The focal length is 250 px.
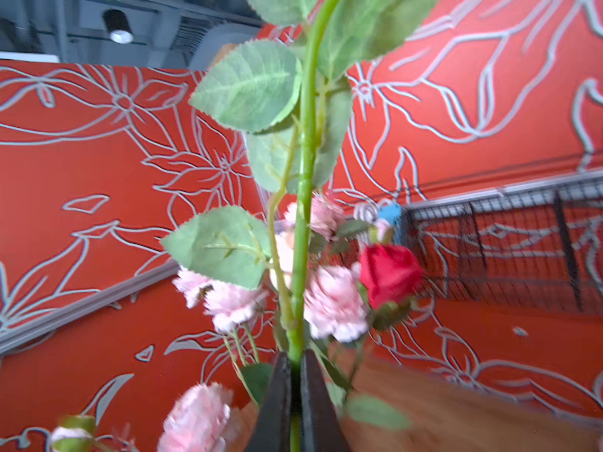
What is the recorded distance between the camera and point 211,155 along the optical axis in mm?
792

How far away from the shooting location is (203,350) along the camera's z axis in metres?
0.727

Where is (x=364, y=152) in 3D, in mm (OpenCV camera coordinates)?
(148, -165, 601)

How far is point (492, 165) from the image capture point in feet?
1.451

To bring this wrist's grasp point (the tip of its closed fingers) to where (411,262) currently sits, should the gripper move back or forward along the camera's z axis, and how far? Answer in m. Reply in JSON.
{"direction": "forward", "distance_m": 0.118}

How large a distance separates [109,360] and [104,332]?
0.062 m

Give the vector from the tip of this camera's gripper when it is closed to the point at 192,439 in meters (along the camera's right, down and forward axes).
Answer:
(-0.098, 0.137, 0.142)

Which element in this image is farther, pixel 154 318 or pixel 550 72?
pixel 154 318

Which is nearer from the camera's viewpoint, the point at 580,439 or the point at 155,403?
the point at 580,439

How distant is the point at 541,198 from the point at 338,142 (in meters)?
0.477

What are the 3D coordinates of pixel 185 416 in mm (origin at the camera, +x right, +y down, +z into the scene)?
(-112, 172, 248)

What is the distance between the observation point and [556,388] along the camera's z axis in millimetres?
485

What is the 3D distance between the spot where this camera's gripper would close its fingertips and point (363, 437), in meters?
0.595

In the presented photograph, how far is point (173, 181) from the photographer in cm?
71.0

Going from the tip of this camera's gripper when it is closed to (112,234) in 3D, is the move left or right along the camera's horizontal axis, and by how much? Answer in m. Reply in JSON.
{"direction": "left", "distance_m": 0.458}

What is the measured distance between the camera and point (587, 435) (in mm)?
438

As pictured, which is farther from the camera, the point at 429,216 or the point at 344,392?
the point at 429,216

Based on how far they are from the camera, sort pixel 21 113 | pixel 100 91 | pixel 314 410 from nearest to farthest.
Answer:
pixel 314 410, pixel 21 113, pixel 100 91

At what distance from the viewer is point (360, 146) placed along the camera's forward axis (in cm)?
60.2

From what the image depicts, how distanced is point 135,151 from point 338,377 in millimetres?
703

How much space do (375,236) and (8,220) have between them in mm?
704

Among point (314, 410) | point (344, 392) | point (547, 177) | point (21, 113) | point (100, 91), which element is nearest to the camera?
point (314, 410)

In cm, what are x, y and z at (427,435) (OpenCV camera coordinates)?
(24.4, 38.2, 51.0)

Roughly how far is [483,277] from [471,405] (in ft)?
0.825

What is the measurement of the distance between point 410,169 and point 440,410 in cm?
47.7

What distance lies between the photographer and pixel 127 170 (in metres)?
0.637

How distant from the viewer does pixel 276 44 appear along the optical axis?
70mm
